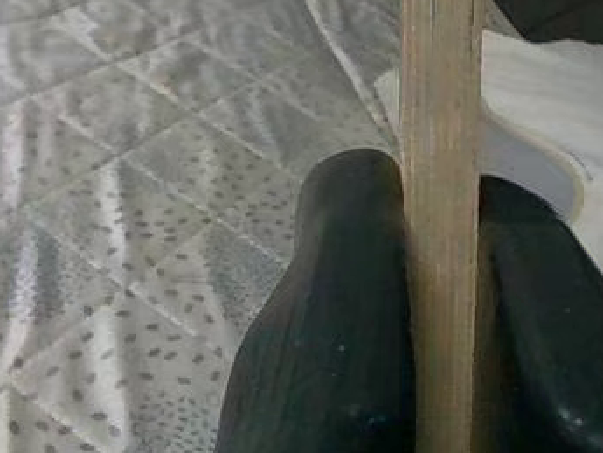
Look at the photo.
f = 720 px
1. Distance from camera: which is greater, the spot at (13,174) or the spot at (409,270)?
(a) the spot at (409,270)
(b) the spot at (13,174)
b
2. Distance from camera: which is greater, the spot at (464,39) or the spot at (589,107)?
(a) the spot at (464,39)
(b) the spot at (589,107)
b
3. What's the distance to the spot at (464,415) from the camera position?
(a) 76 millimetres
(b) 157 millimetres
a
4. Find out if the spot at (561,233) is farther than 170 millimetres from the camera
(a) No
(b) Yes
a
5. distance the spot at (409,270) and the spot at (13,174)
(a) 2591 millimetres
(b) 1187 millimetres
(c) 249 millimetres
(d) 544 millimetres
d
6. What depth would a depth sensor at the camera report for the spot at (492,196)?
(a) 83 millimetres
(b) 39 millimetres
(c) 177 millimetres
(d) 378 millimetres
a
